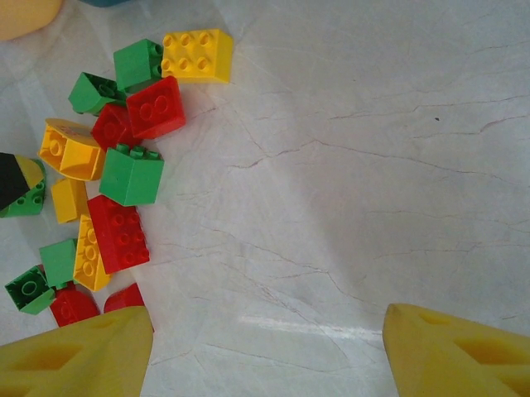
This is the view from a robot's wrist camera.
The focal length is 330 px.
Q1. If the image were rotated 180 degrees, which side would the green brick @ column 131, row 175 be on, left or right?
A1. right

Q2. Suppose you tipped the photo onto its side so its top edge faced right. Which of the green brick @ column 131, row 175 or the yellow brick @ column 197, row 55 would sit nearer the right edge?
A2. the yellow brick

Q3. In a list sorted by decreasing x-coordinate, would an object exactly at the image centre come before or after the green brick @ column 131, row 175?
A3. before

